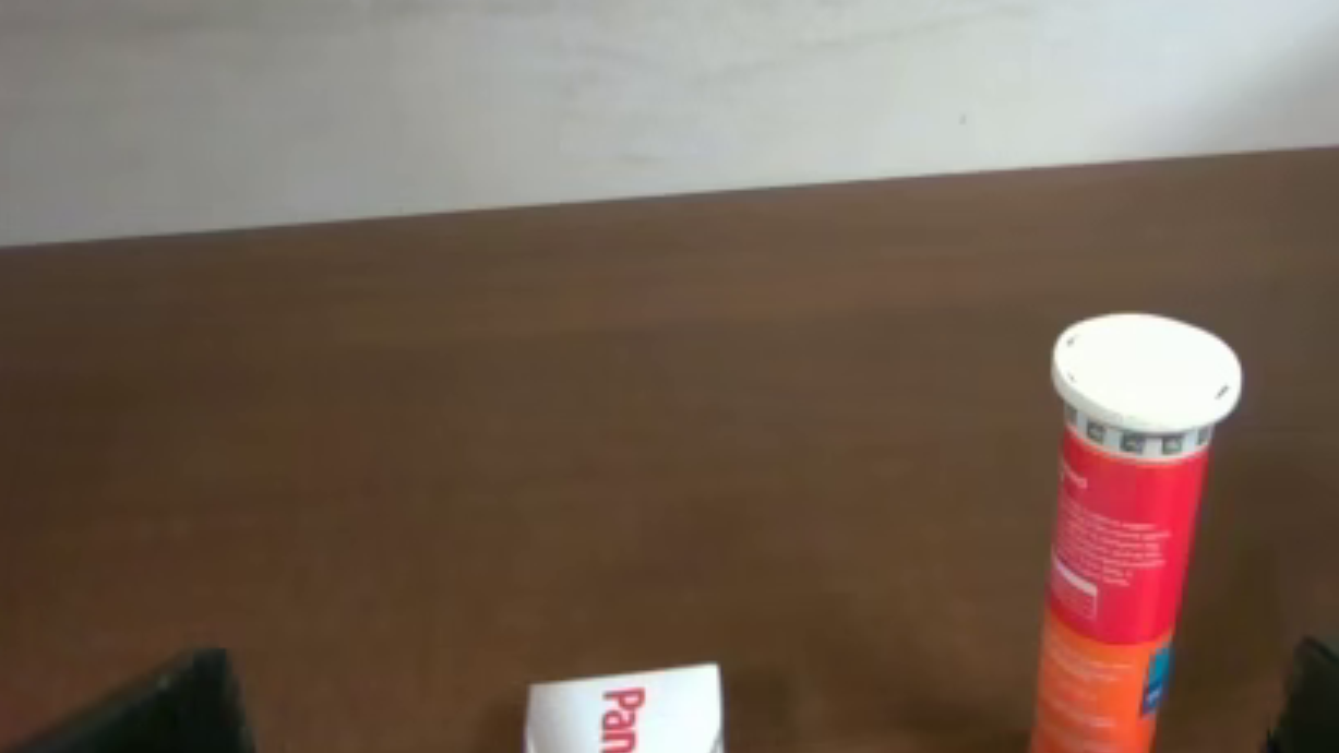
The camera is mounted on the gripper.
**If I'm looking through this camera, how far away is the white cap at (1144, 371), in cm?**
20.0 cm

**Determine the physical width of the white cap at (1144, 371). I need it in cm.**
3.4 cm

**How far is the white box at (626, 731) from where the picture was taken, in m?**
0.262 m

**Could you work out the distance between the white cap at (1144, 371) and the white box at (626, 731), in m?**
0.153 m

